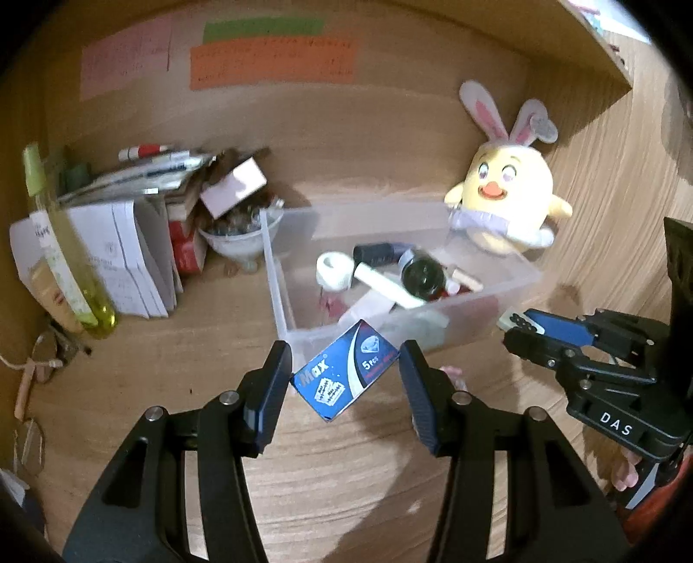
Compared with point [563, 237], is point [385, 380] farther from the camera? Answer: No
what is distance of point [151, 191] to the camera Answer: Its depth is about 0.172 m.
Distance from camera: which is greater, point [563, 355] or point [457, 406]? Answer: The more distant is point [563, 355].
